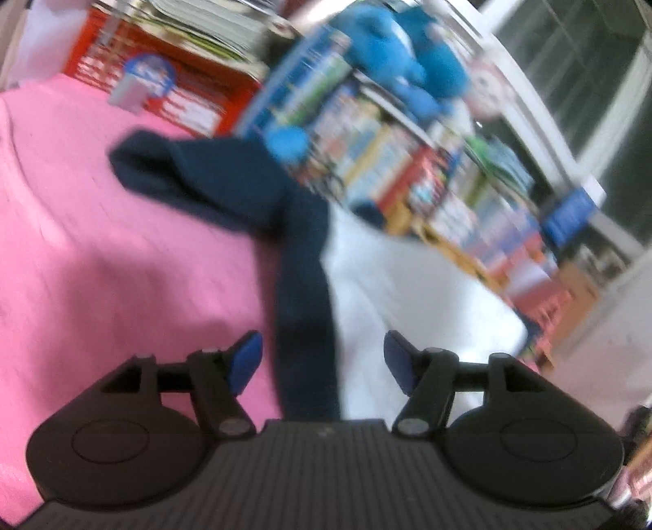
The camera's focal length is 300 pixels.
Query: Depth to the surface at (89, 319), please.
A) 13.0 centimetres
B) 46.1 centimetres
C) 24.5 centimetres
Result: A) 13.0 centimetres
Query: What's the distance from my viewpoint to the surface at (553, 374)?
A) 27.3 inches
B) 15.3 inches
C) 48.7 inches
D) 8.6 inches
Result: A) 27.3 inches
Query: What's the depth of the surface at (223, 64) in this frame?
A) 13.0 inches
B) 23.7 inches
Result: A) 13.0 inches
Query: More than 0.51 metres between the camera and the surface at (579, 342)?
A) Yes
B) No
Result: A) Yes
